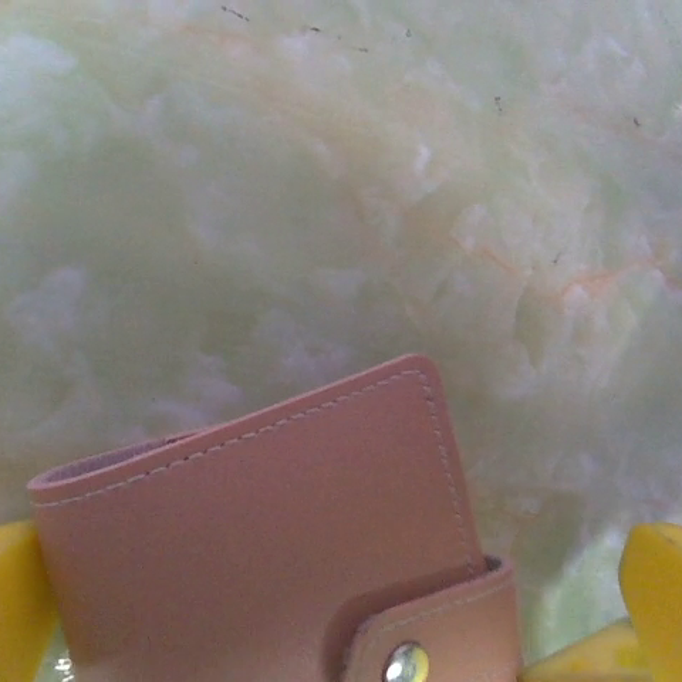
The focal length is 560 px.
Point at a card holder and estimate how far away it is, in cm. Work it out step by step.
Location: (294, 540)
Endpoints: (68, 644), (470, 515)
Size in pixels = √((470 − 68)² + (644 − 515)²) = 422 px
Physical size ≈ 7.4 cm
Distance from the camera = focal length × physical size / size in pixels = 560 × 7.4 / 422 = 9.8 cm
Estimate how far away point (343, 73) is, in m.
0.119
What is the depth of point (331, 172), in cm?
11.8
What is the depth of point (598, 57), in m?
0.155
